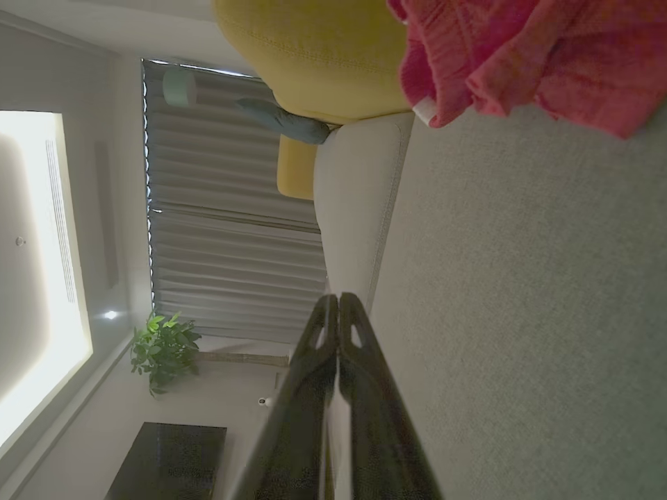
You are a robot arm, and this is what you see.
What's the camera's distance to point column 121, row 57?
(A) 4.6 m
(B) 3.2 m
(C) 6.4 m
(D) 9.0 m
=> (B) 3.2 m
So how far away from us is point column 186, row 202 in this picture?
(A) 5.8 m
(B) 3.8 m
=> (B) 3.8 m
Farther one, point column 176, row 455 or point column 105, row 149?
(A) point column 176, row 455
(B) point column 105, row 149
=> (B) point column 105, row 149
